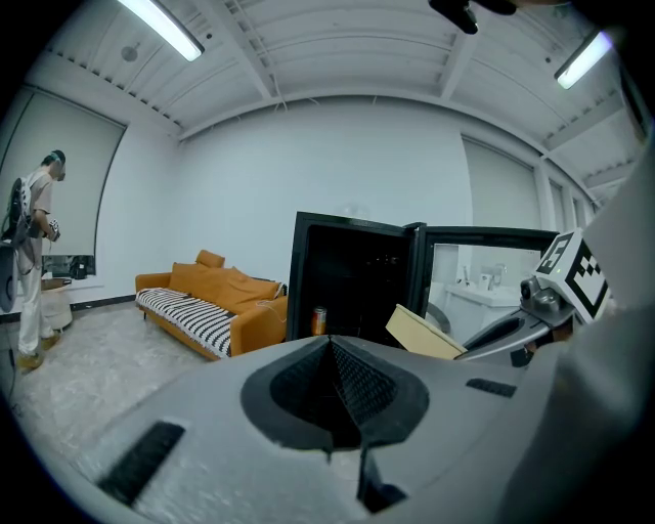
The surface at (309, 353) is how far from the camera? 8 centimetres.
I'm trying to figure out if the surface at (228, 154) or the surface at (361, 179) is closer to the camera. Which? The surface at (361, 179).
Estimate depth: the surface at (190, 233). 156 centimetres.
Tell me the distance between the camera and the surface at (388, 351). 8 centimetres.
What's the camera depth reading for the surface at (274, 253)? 135 centimetres.
Is the separation between the surface at (214, 202) and the camera under 260 centimetres? Yes.
Report the point-to-point distance between the surface at (388, 351) and the surface at (309, 353). 4 centimetres.
